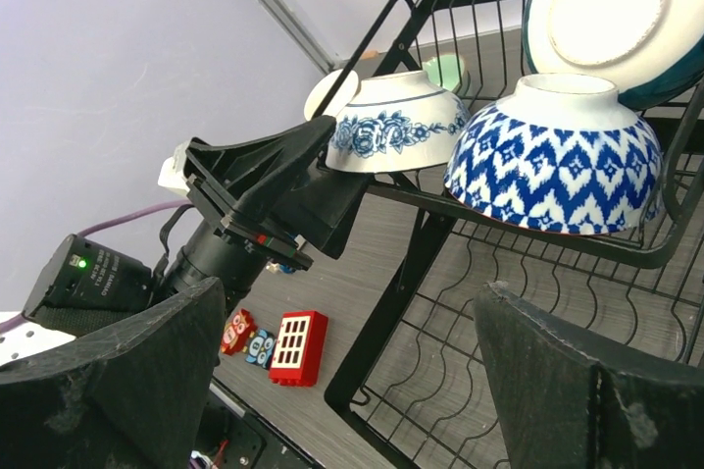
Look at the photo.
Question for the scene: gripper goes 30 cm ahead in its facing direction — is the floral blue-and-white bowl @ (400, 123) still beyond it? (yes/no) No
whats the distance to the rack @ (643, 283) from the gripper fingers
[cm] 35.7
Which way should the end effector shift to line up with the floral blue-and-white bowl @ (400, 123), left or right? right
